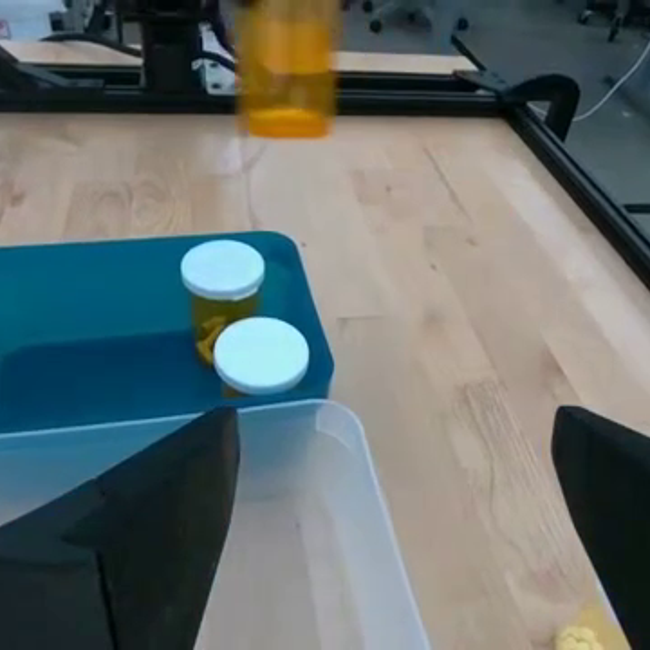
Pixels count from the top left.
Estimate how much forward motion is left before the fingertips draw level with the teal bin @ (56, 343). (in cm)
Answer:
Approx. 23.3 cm
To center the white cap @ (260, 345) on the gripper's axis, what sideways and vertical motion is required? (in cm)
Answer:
4.8 cm to the left and 5.1 cm down
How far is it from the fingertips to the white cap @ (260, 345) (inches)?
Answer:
Approx. 7.0 in
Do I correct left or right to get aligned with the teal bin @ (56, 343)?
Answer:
Left
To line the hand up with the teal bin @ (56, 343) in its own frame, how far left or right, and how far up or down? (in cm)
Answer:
18.3 cm to the left and 7.8 cm down
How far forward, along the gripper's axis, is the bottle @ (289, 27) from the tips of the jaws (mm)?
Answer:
Approx. 150 mm
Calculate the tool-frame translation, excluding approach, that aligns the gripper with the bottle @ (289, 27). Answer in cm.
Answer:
2.9 cm to the left and 8.5 cm up
